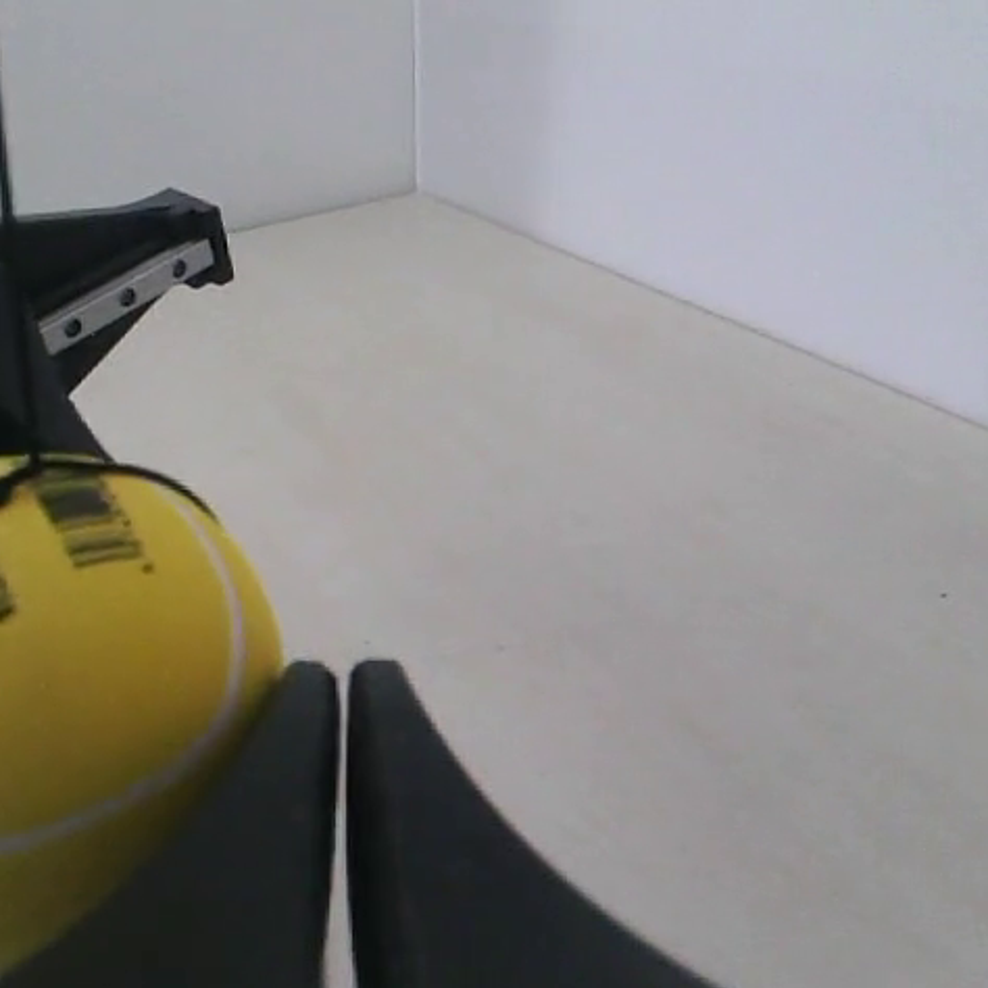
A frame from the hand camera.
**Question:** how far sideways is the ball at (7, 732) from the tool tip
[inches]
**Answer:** left: 1.3

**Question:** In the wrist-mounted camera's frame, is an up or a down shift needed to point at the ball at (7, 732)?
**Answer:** up

